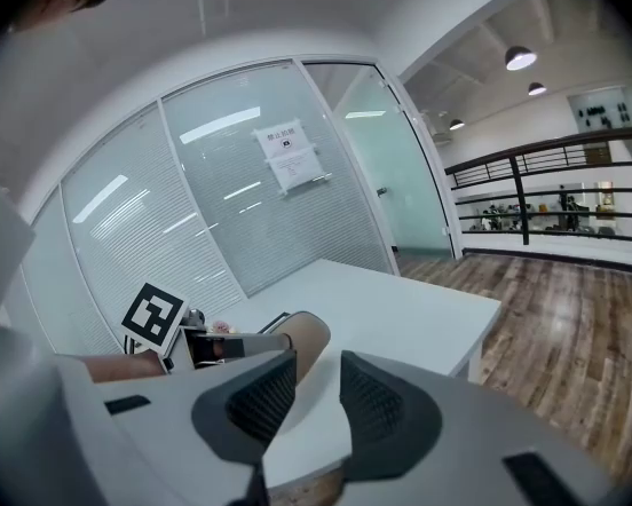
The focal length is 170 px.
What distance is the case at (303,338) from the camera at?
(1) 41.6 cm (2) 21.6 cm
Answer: (2)
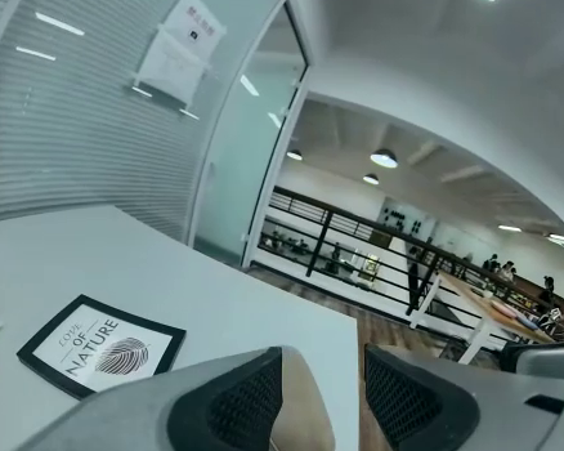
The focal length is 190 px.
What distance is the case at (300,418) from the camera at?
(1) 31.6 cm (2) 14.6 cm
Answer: (2)
